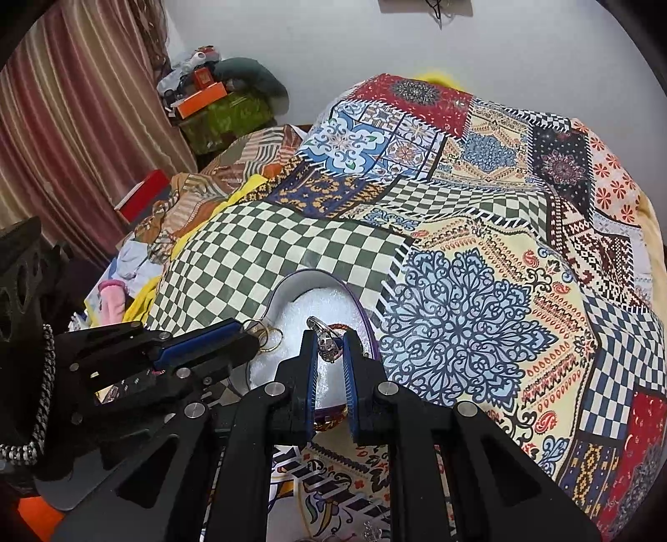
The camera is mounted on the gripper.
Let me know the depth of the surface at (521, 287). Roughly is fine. roughly 6 inches
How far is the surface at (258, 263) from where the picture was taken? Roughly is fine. roughly 9 inches
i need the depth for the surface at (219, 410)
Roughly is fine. roughly 3 inches
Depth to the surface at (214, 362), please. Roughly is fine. roughly 5 inches
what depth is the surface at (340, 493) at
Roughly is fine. roughly 4 inches
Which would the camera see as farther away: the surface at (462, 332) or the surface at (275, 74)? the surface at (275, 74)
